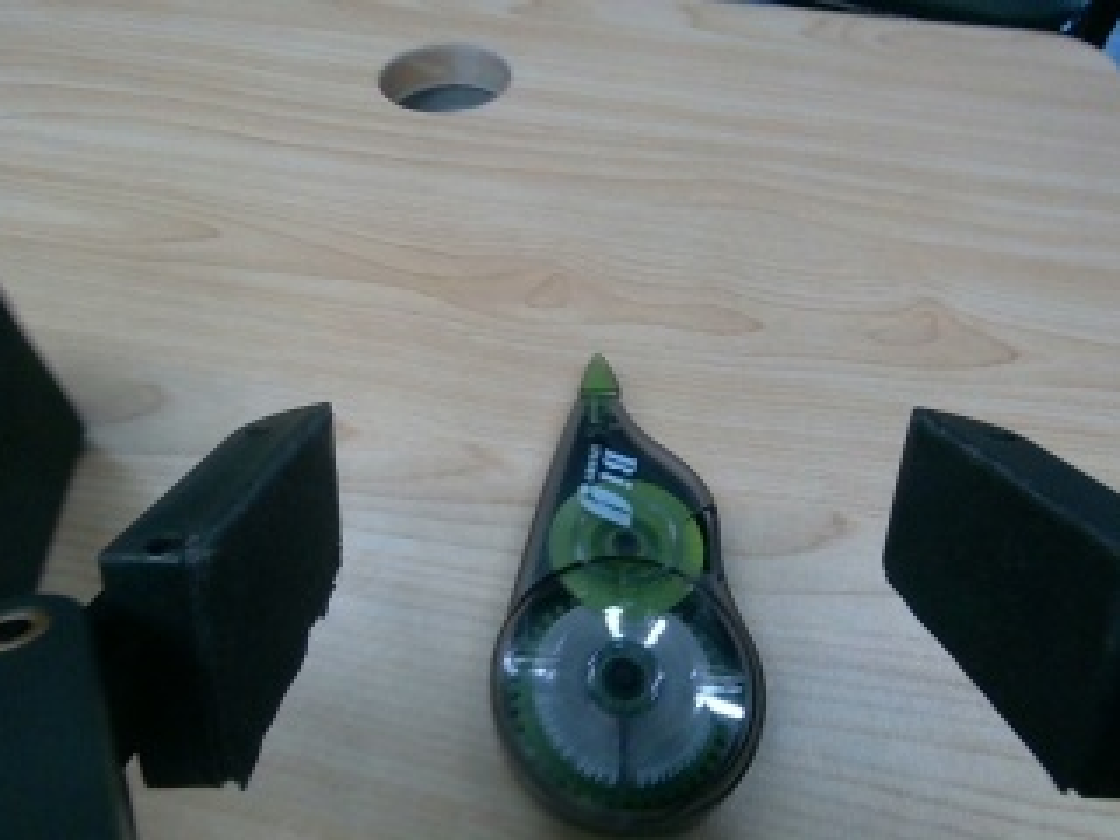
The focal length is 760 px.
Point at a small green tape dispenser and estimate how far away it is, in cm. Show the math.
Position in the image: (628, 680)
Edge pixels: (523, 570), (750, 640)
Span in pixels = sqrt((750 - 523)^2 + (640 - 570)^2) = 238 px
Physical span: about 4.5 cm
Depth = focal length * physical span / span in pixels = 760 * 4.5 / 238 = 14.4 cm
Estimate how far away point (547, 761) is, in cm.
13.1
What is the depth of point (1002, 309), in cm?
21.1
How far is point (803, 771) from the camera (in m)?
0.139
